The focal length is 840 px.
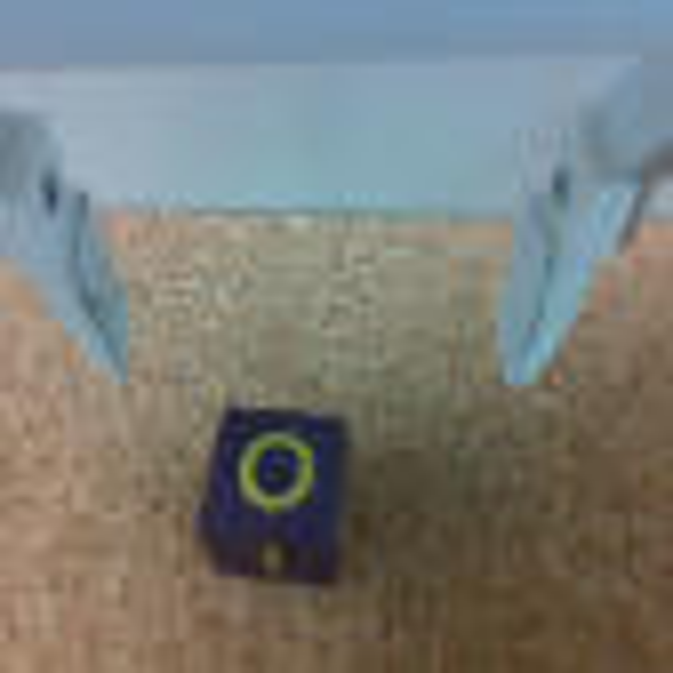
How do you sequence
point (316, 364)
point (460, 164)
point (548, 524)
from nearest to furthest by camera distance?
point (548, 524)
point (316, 364)
point (460, 164)

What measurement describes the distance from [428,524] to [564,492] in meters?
0.04

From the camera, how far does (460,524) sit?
0.24m

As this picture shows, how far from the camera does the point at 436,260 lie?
0.30 meters

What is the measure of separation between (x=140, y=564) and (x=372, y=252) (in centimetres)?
13.2

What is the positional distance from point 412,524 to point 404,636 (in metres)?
0.03

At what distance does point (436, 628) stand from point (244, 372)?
100mm

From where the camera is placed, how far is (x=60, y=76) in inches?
10.80

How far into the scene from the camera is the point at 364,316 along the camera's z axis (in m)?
0.28

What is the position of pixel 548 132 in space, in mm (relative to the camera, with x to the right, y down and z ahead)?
(69, -70, 287)

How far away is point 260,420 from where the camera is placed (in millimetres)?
224

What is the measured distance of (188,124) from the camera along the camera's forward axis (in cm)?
28.7

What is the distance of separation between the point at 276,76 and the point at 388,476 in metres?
0.13

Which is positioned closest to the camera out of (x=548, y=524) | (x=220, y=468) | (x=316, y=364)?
(x=220, y=468)

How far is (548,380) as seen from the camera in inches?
10.63

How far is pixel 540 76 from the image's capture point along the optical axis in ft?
0.89

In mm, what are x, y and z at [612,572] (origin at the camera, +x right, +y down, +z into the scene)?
(74, 65, 235)

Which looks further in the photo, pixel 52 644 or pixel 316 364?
pixel 316 364

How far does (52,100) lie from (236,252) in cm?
7.8

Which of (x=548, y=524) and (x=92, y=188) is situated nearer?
(x=548, y=524)

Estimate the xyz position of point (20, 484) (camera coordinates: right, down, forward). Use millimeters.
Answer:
(-97, 44, 254)

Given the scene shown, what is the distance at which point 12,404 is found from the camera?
269 mm

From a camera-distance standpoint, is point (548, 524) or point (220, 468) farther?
point (548, 524)
